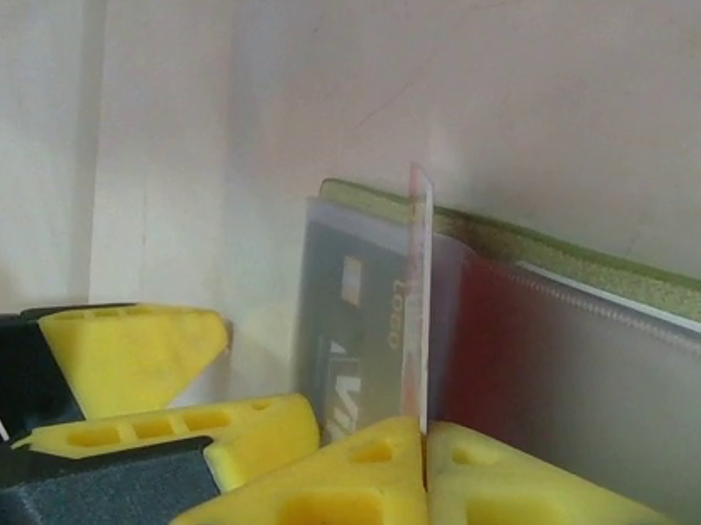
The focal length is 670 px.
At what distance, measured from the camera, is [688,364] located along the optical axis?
0.295 ft

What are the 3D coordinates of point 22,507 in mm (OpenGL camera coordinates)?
(-58, -44, -128)

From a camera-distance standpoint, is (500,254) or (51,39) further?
(51,39)

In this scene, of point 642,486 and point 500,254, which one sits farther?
point 500,254

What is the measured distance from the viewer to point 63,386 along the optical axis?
0.245 m

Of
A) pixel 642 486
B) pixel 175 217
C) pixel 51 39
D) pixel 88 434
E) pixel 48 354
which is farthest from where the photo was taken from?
pixel 51 39

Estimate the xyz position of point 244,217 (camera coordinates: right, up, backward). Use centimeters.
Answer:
(-3.9, 1.7, -25.4)

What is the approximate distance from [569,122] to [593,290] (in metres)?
0.030

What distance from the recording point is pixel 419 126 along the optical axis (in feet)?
0.498

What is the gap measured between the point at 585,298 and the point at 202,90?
9.71 inches

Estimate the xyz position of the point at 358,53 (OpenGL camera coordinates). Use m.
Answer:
(0.002, 0.057, -0.178)

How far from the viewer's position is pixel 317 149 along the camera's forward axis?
0.200 meters

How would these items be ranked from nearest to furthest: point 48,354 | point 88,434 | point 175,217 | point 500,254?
point 500,254, point 88,434, point 48,354, point 175,217

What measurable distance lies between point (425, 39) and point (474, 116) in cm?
2.8

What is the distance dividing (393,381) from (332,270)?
4.2 centimetres

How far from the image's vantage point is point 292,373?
0.209 m

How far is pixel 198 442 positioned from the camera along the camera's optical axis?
0.470 feet

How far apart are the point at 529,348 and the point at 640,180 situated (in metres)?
0.035

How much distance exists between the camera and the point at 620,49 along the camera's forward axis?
101mm

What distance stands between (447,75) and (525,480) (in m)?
0.095

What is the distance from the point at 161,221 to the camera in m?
0.373

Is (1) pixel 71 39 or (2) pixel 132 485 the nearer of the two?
(2) pixel 132 485

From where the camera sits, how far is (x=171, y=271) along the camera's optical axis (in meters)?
0.347
